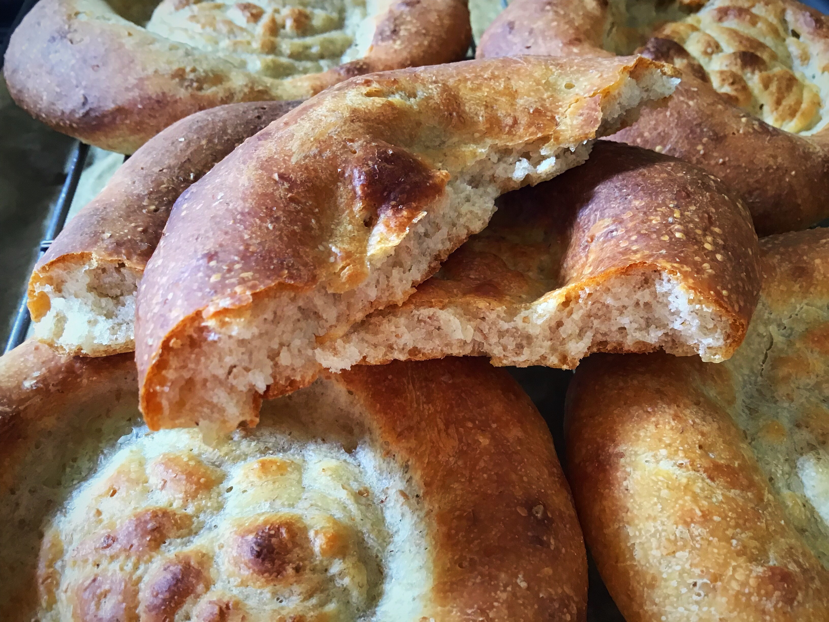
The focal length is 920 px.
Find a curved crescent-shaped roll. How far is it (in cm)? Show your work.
Location: (351, 218)
Edge pixels: (136, 359), (650, 60)
Size in the image = sqrt((650 - 136)^2 + (359 - 60)^2) = 595 px
Physical size: about 14.0 cm
Depth = focal length * physical size / size in the image = 920 * 14.0 / 595 = 21.6 cm
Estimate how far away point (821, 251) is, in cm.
27.0
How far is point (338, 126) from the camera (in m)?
0.225
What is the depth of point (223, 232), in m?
0.204
